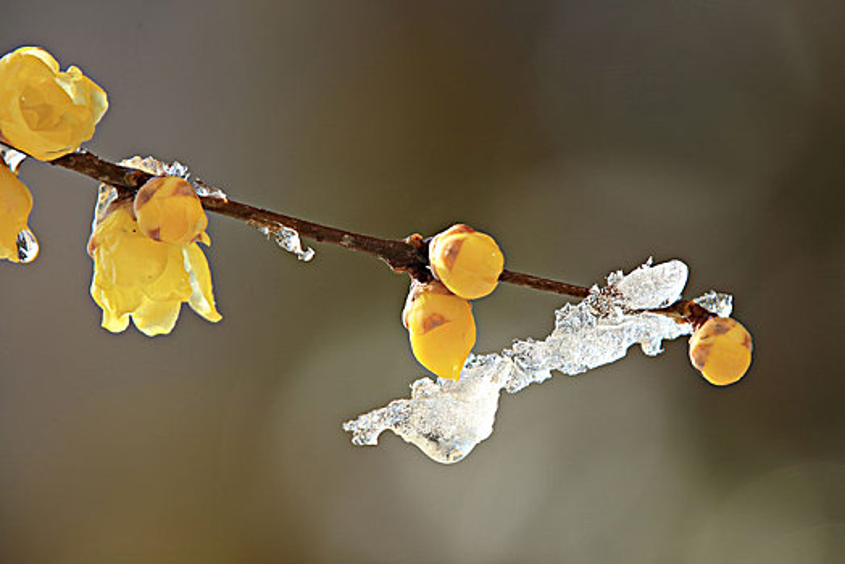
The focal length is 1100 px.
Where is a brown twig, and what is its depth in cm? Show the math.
Position in the image: (316, 232)
Endpoints: (55, 160), (582, 295)
Span in pixels = sqrt((582 - 55)**2 + (295 - 160)**2) = 544 px
Physical span ~ 5.5 cm
Distance = focal length * physical span / span in pixels = 1100 * 5.5 / 544 = 11.1 cm
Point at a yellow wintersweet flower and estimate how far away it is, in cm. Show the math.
Position in the image: (145, 276)
Endpoints: (91, 236), (215, 321)
Span in pixels = sqrt((215 - 91)**2 + (321 - 236)**2) = 150 px
Physical span ~ 1.5 cm
Distance = focal length * physical span / span in pixels = 1100 * 1.5 / 150 = 11.0 cm
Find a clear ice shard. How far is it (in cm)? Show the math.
Position in the image: (534, 361)
Endpoints: (353, 442), (718, 294)
Span in pixels = sqrt((718 - 353)**2 + (442 - 294)**2) = 394 px
Physical span ~ 4.5 cm
Distance = focal length * physical span / span in pixels = 1100 * 4.5 / 394 = 12.6 cm
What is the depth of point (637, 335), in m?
0.13
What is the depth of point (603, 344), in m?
0.12
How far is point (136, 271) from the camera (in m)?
0.11
